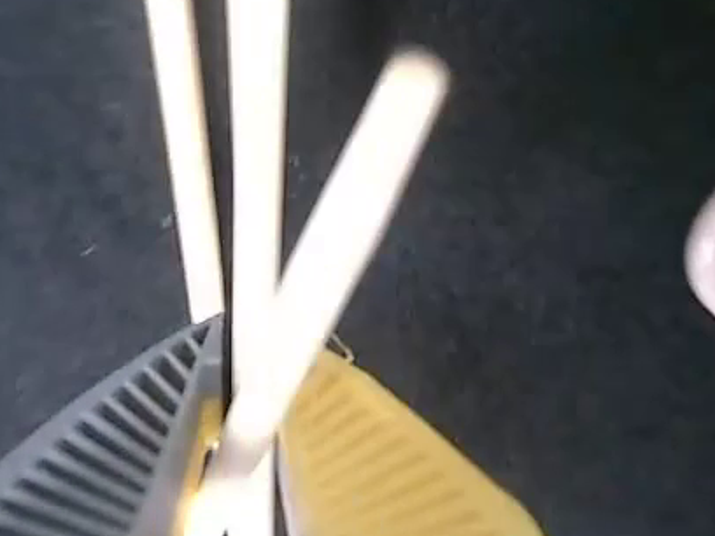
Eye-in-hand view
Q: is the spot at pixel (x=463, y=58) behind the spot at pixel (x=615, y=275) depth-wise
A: No
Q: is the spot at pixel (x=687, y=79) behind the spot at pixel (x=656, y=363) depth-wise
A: No
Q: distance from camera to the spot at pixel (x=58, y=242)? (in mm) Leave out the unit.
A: 137
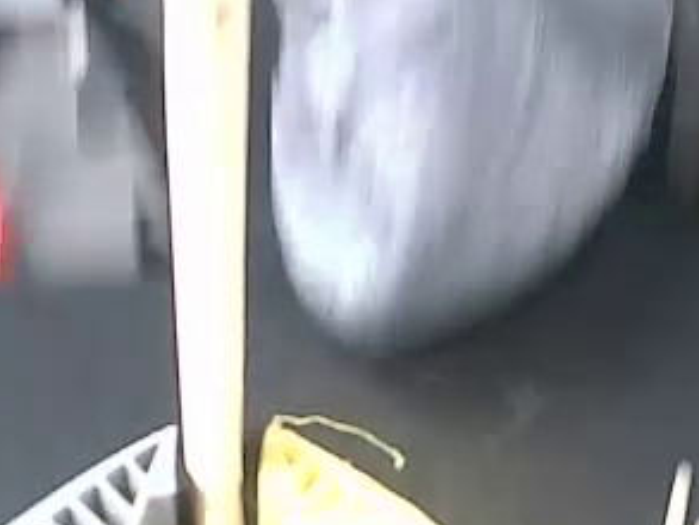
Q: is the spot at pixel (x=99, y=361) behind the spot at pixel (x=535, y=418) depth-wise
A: Yes
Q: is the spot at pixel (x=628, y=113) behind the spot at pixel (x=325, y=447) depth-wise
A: Yes
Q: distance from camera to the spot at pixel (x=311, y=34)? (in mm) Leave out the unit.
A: 477
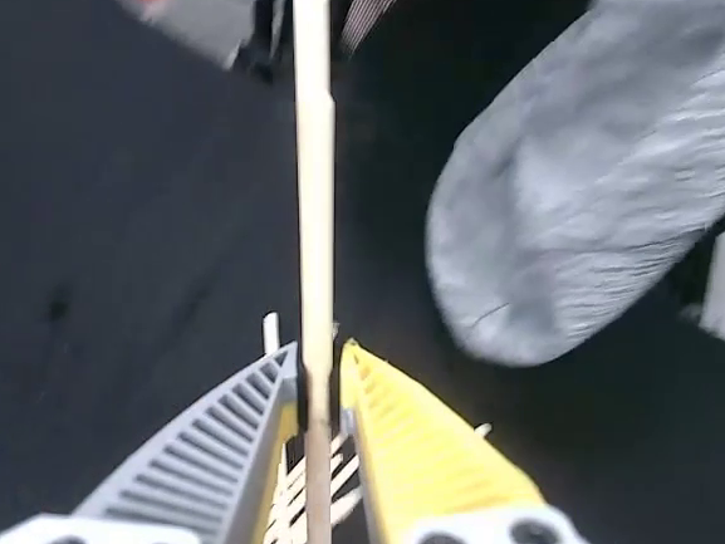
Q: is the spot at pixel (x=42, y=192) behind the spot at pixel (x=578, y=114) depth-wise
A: Yes
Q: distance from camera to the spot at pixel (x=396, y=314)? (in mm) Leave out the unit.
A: 379
